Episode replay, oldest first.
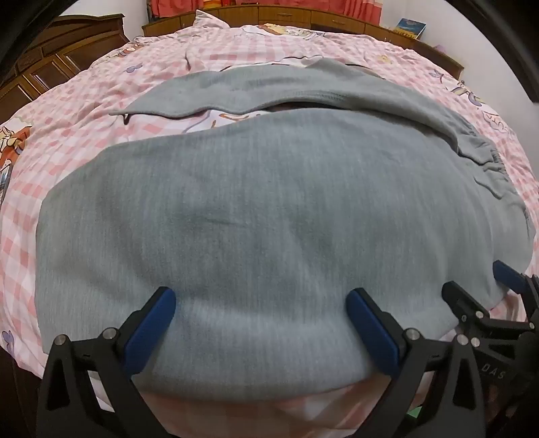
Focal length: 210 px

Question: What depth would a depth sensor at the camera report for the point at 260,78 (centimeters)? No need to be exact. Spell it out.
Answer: Twenty centimetres

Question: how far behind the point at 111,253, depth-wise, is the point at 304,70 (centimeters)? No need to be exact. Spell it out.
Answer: Twelve centimetres

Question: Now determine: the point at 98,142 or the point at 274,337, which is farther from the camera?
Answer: The point at 98,142

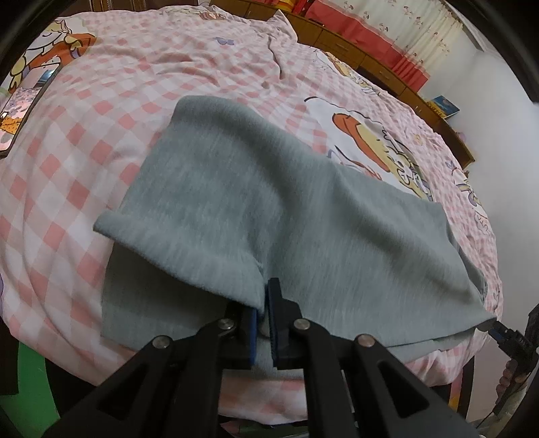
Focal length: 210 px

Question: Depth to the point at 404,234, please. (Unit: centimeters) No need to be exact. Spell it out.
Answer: Sixteen centimetres

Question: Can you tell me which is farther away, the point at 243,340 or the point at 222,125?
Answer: The point at 222,125

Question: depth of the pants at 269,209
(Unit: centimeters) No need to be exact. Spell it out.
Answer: Thirteen centimetres

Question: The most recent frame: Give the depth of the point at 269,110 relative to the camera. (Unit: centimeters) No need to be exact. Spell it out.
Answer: Twenty centimetres

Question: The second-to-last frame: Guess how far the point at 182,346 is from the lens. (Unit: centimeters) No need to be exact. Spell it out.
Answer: Eight centimetres

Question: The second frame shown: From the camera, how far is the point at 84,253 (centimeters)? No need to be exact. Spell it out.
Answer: Nine centimetres

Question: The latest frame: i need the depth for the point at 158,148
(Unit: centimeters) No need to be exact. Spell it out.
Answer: Twelve centimetres

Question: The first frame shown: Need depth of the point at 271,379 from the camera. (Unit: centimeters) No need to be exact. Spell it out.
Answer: Seven centimetres

